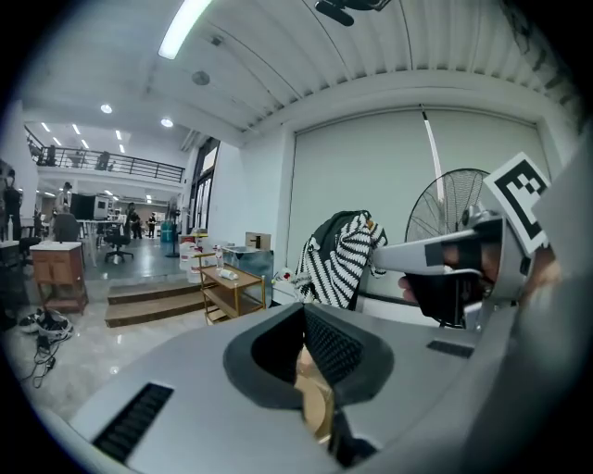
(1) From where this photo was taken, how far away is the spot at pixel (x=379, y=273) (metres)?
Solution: About 0.903 m.
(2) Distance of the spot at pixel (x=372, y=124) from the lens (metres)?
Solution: That's 1.250 m.
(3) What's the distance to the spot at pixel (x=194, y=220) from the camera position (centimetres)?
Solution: Its depth is about 436.5 cm.
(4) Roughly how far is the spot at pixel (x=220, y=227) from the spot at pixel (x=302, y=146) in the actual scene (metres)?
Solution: It's about 2.140 m.
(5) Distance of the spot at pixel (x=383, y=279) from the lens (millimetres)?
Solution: 1269 mm or so.
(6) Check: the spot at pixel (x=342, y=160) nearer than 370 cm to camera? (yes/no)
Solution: yes
